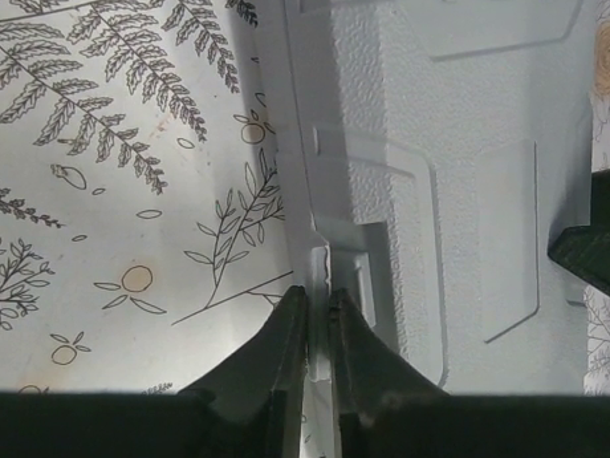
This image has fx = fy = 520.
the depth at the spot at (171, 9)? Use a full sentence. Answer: The depth of the spot at (171, 9) is 14.2 centimeters.
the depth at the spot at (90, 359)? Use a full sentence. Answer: The depth of the spot at (90, 359) is 14.6 centimeters.
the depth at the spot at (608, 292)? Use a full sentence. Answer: The depth of the spot at (608, 292) is 17.8 centimeters.
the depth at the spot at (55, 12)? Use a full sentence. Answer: The depth of the spot at (55, 12) is 12.7 centimeters.
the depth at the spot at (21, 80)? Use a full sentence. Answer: The depth of the spot at (21, 80) is 12.6 centimeters.
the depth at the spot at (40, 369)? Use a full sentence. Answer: The depth of the spot at (40, 369) is 14.0 centimeters.
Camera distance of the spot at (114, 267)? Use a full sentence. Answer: From the look of it, the spot at (114, 267) is 14.6 centimeters from the camera.
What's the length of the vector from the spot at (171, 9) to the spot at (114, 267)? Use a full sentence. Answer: The segment joining the spot at (171, 9) and the spot at (114, 267) has a length of 7.2 centimeters.
